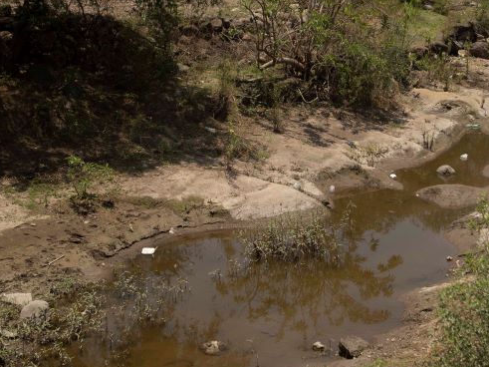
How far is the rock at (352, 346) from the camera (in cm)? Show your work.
Opposite edges: (337, 345), (368, 345)
Real span ≈ 29.4 cm
Span in pixels = 368 - 337 = 31 px
Focal length ≈ 730 px
Distance from the camera = focal length × real span / span in pixels = 730 × 29.4 / 31 = 692.3 cm
